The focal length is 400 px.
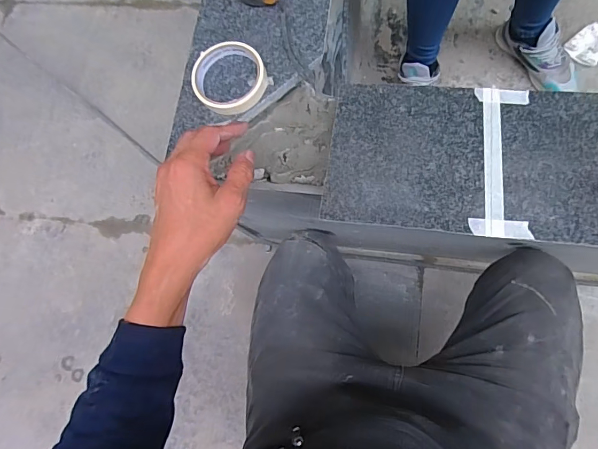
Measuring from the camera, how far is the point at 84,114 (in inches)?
43.60

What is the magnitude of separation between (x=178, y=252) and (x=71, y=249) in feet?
2.62

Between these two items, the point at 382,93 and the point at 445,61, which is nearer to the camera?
the point at 382,93

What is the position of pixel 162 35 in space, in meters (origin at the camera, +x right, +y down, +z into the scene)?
(-0.365, -0.514, 1.105)

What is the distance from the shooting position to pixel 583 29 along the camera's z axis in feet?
3.35

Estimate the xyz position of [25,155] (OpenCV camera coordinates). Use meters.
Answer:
(-0.708, -0.182, 1.113)

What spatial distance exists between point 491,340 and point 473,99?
1.016 feet

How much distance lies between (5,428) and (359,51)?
125.0 centimetres

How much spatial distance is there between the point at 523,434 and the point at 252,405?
32.6 centimetres

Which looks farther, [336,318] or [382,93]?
[336,318]

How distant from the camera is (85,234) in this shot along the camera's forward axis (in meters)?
1.02

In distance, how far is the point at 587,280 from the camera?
752 millimetres

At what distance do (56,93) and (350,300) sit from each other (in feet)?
3.27

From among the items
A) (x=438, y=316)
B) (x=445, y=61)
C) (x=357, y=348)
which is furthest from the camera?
(x=445, y=61)

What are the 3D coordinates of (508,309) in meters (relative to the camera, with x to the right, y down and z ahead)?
(0.283, 0.114, 0.525)

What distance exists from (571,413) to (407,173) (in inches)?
13.64

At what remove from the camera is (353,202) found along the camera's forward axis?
16.80 inches

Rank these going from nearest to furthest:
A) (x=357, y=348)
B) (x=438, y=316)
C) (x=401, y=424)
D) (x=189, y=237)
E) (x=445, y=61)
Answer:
1. (x=189, y=237)
2. (x=401, y=424)
3. (x=357, y=348)
4. (x=438, y=316)
5. (x=445, y=61)

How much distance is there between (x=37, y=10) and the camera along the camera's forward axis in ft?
4.11

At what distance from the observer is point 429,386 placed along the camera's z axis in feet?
1.62

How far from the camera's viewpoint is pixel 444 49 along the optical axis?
1.10 m

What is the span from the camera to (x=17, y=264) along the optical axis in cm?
103.0
